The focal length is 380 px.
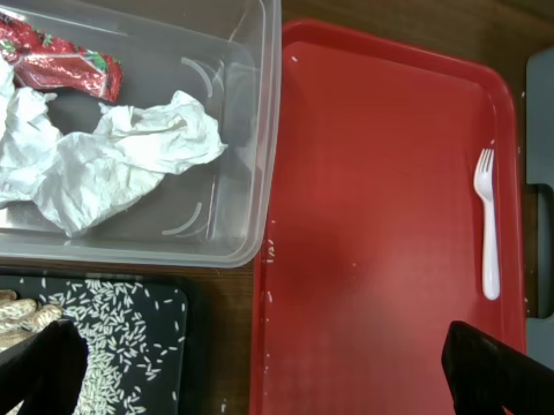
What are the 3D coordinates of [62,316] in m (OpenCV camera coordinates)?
(-0.151, 0.077, 0.257)

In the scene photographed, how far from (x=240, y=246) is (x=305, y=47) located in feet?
0.74

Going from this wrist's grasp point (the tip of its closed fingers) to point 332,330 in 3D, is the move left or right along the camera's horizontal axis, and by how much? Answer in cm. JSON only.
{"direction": "right", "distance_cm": 5.3}

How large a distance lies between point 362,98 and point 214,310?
243 millimetres

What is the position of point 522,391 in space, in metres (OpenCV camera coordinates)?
(0.044, 0.033, 0.068)

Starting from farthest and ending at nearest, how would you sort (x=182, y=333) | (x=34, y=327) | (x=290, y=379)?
(x=290, y=379)
(x=182, y=333)
(x=34, y=327)

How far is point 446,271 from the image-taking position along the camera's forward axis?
1.256 ft

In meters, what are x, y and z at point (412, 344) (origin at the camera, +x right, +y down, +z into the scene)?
(0.129, 0.130, 0.360)

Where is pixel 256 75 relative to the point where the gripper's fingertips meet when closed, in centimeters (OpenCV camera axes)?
(-0.9, -11.7, 14.0)

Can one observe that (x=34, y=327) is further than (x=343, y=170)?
No

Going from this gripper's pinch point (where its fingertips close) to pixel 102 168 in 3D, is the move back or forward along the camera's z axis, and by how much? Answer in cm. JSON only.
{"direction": "forward", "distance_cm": 15.8}

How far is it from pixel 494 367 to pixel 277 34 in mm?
213

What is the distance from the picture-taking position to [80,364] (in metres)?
0.09

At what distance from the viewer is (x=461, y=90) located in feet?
1.37

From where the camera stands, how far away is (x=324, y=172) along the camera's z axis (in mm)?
345

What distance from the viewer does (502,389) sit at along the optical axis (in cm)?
7.3

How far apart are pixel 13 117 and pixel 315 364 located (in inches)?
11.68

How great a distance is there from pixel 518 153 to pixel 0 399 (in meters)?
0.51

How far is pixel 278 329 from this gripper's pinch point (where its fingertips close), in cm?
22.9

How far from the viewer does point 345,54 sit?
0.37m

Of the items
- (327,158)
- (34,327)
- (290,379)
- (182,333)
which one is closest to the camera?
(34,327)

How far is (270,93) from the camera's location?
221mm

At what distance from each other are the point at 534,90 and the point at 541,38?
90 millimetres

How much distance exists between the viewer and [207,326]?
0.964 ft

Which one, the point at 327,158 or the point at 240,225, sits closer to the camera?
the point at 240,225

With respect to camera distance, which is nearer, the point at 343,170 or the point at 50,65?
the point at 50,65

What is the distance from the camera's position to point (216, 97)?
313mm
